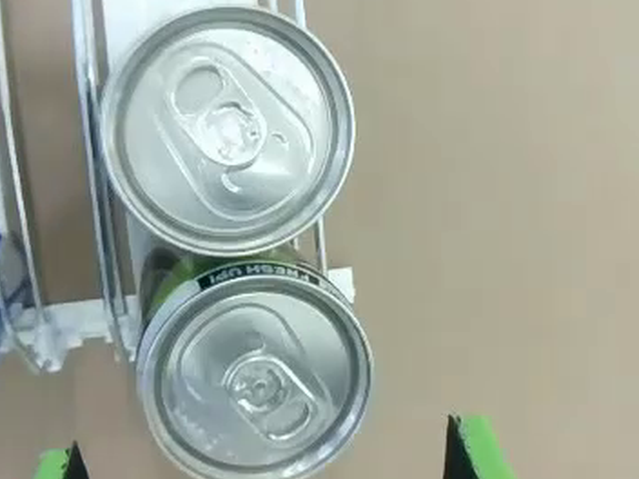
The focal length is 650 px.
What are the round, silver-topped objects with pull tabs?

They are drink cans seen from above.

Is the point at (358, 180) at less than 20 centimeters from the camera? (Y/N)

N

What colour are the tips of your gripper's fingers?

The tips of my gripper's fingers are bright green.

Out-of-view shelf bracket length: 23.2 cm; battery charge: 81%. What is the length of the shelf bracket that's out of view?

The shelf bracket is 23.2 cm long.

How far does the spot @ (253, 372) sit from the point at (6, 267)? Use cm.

Approx. 14.3 centimeters

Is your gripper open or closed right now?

My gripper is open, with its two fingertips spread wide apart.

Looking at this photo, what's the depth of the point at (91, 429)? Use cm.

Approx. 28.3 centimeters

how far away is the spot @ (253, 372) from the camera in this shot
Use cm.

Approx. 14.2 centimeters

